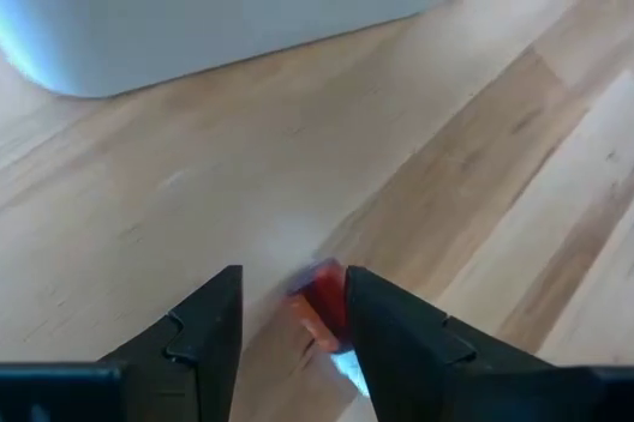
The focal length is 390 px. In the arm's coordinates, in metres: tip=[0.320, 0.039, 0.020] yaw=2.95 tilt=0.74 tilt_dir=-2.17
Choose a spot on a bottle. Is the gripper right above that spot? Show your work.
Bottle: pixel (324, 305)
Where the gripper would land: (275, 296)
Gap right in the image ≈ 0.011 m
Gap up in the image ≈ -0.004 m
Image right, in the arm's axes = (cos(yaw), sin(yaw)) = (cos(2.95), sin(2.95)) = (-0.982, 0.190)
Image up, in the arm's axes = (-sin(yaw), cos(yaw)) = (-0.190, -0.982)
Move = gap right × image right + gap up × image up = 0.011 × (-0.982, 0.190) + (-0.004) × (-0.190, -0.982) = (-0.010, 0.006) m
Goal = tip + move = (0.320, 0.039) + (-0.010, 0.006) = (0.310, 0.045) m
Distance to move = √((-0.010)² + 0.006²) = 0.012 m
Lined up (within 0.02 m)? 0.012 < 0.02, so yes
